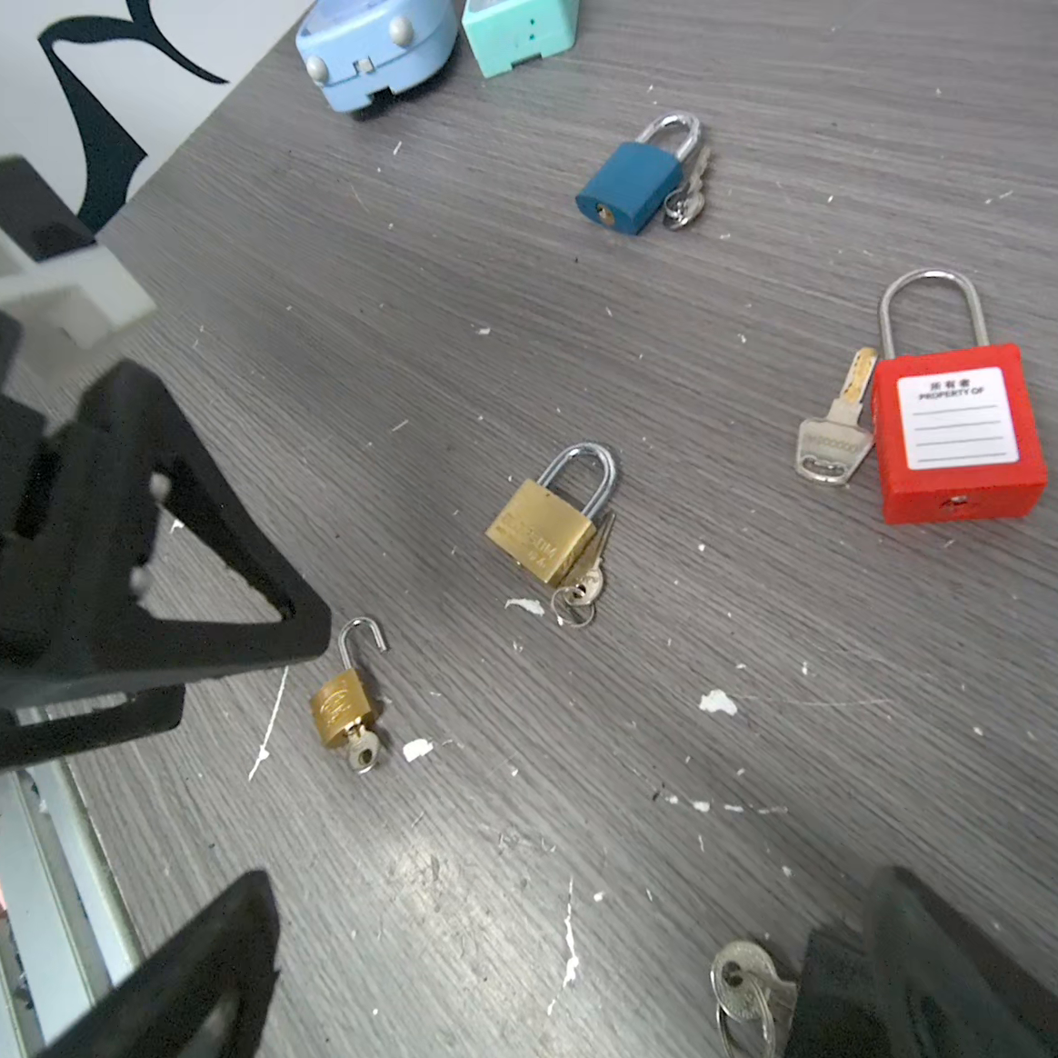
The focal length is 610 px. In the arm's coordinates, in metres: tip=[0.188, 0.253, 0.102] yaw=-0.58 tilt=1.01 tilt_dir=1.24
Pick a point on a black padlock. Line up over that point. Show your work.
Black padlock: pixel (830, 1010)
Going straight down, the gripper lands at: (690, 900)
Gap right in the picture ≈ 0.033 m
Gap up in the picture ≈ -0.021 m
Picture right, in the arm's axes = (cos(yaw), sin(yaw)) = (cos(-0.58), sin(-0.58)) = (0.836, -0.548)
Picture up, in the arm's axes = (-sin(yaw), cos(yaw)) = (0.548, 0.836)
Move = gap right · picture right + gap up · picture up = 0.033 · (0.836, -0.548) + (-0.021) · (0.548, 0.836) = (0.016, -0.036) m
New position = tip + move = (0.188, 0.253) + (0.016, -0.036) = (0.204, 0.217) m
Distance to move = √(0.016² + (-0.036)²) = 0.039 m
Lined up before moving (within 0.02 m)? 0.039 ≥ 0.02, so no
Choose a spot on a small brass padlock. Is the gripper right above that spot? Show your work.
Small brass padlock: pixel (344, 703)
Going straight down, the gripper lands at: (690, 900)
Gap right in the picture ≈ -0.118 m
Gap up in the picture ≈ 0.060 m
Picture right, in the arm's axes = (cos(yaw), sin(yaw)) = (cos(-0.58), sin(-0.58)) = (0.836, -0.548)
Picture up, in the arm's axes = (-sin(yaw), cos(yaw)) = (0.548, 0.836)
Move = gap right · picture right + gap up · picture up = -0.118 · (0.836, -0.548) + 0.060 · (0.548, 0.836) = (-0.066, 0.115) m
New position = tip + move = (0.188, 0.253) + (-0.066, 0.115) = (0.122, 0.368) m
Distance to move = √((-0.066)² + 0.115²) = 0.133 m
Lined up (within 0.02 m)? 0.133 ≥ 0.02, so no
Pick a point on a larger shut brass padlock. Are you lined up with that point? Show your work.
Larger shut brass padlock: pixel (545, 528)
Going straight down, the gripper lands at: (690, 900)
Gap right in the picture ≈ -0.040 m
Gap up in the picture ≈ 0.112 m
Picture right, in the arm's axes = (cos(yaw), sin(yaw)) = (cos(-0.58), sin(-0.58)) = (0.836, -0.548)
Picture up, in the arm's axes = (-sin(yaw), cos(yaw)) = (0.548, 0.836)
Move = gap right · picture right + gap up · picture up = -0.040 · (0.836, -0.548) + 0.112 · (0.548, 0.836) = (0.028, 0.116) m
New position = tip + move = (0.188, 0.253) + (0.028, 0.116) = (0.216, 0.369) m
Distance to move = √(0.028² + 0.116²) = 0.119 m
Lined up (within 0.02 m)? 0.119 ≥ 0.02, so no
